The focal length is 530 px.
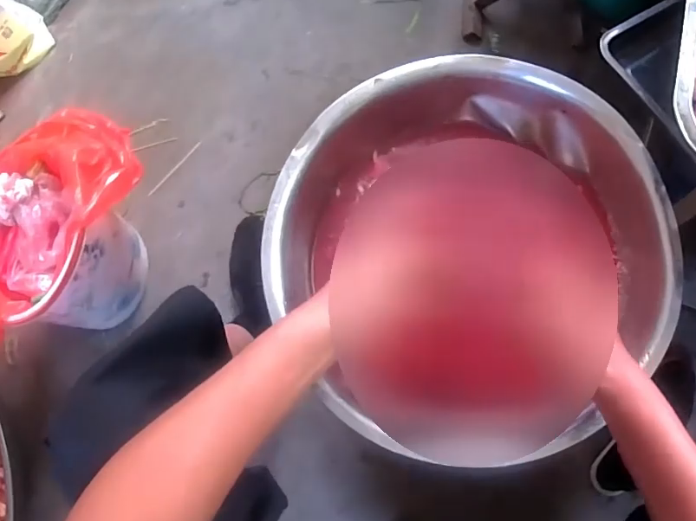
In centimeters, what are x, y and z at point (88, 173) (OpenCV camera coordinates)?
(-36.6, -11.3, 66.7)

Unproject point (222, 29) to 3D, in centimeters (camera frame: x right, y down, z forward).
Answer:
(-26.4, -43.4, 94.5)

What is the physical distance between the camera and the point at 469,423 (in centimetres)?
44.0

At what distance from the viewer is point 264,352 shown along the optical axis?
35.5cm

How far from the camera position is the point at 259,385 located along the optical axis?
1.121 feet

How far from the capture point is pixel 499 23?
35.24 inches

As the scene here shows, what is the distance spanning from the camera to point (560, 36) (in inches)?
33.94

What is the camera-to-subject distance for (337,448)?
0.771m

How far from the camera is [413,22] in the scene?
35.41 inches

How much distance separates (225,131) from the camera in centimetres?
88.6

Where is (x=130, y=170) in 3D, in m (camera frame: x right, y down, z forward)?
(-0.307, -0.119, 0.688)

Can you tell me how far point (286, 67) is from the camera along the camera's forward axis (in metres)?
0.908
